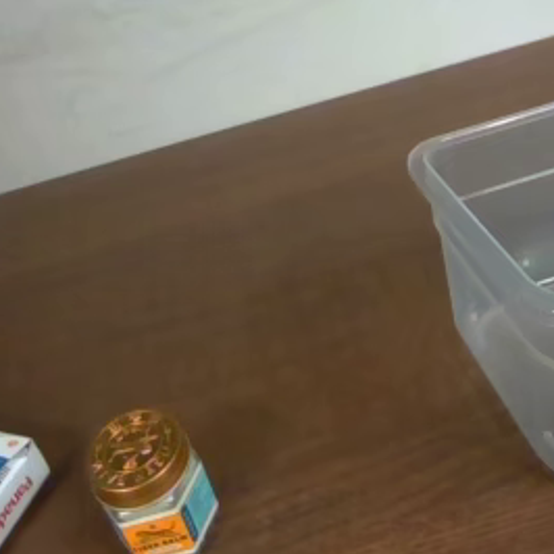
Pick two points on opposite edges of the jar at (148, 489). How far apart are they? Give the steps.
Actual span ≈ 3.9 cm
Edge pixels: (106, 514), (198, 460)
Span in pixels = √((198 - 106)² + (514 - 460)²) = 107 px
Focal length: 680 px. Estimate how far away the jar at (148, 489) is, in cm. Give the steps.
Depth = focal length · actual span / span in pixels = 680 · 3.9 / 107 = 24.8 cm
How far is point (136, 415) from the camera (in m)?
0.271
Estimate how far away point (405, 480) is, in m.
0.283
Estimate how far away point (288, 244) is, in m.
0.449
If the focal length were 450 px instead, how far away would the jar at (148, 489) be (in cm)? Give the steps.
Depth = focal length · actual span / span in pixels = 450 · 3.9 / 107 = 16.4 cm
